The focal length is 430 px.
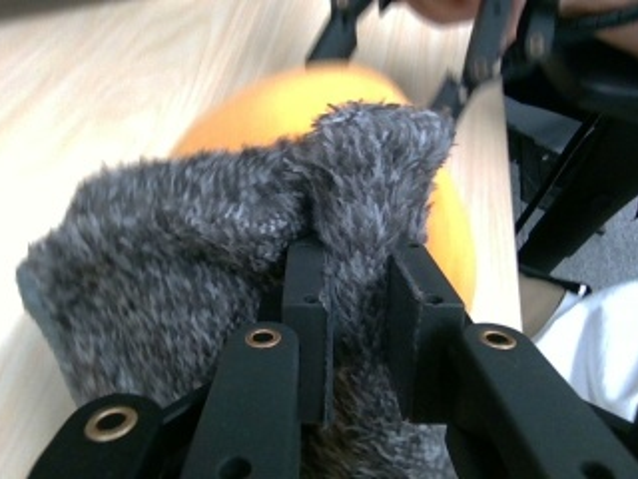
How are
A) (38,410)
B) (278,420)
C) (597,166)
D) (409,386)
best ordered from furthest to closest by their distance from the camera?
(597,166) > (38,410) > (409,386) > (278,420)

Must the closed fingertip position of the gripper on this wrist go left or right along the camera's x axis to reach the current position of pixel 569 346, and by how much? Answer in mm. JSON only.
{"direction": "right", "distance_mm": 176}

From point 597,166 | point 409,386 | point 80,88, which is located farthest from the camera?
point 597,166

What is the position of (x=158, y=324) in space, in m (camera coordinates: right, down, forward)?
(-0.036, 0.019, 0.097)

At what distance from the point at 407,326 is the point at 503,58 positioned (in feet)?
0.467

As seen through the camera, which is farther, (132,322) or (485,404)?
(132,322)

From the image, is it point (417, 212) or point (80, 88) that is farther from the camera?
point (80, 88)

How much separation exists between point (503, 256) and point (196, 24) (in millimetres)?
250

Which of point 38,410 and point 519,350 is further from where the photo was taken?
point 38,410

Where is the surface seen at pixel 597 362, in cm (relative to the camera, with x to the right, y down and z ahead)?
(19.3, 8.5, 30.0)

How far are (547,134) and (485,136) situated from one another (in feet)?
4.540

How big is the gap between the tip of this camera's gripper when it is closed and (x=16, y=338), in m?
0.136

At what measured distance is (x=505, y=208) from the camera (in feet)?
0.936

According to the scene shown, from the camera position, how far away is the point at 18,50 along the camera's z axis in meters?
0.234

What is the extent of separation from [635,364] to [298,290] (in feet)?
1.033

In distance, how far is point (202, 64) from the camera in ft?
0.891

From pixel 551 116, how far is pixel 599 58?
4.185ft

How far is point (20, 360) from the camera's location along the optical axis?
6.25 inches

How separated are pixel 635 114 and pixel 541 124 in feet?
4.266

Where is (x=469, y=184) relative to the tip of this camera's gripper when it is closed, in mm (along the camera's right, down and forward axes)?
(91, -44, 173)

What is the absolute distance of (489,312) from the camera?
236mm

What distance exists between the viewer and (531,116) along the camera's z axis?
4.827 ft

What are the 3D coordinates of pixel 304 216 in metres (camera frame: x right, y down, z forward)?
(-0.003, -0.005, 0.097)

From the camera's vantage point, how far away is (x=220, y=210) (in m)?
0.093

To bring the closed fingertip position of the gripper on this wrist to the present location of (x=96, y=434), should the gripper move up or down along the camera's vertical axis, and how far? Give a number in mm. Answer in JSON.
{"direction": "down", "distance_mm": 17}

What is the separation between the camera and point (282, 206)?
0.095m

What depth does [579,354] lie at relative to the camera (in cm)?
31.4
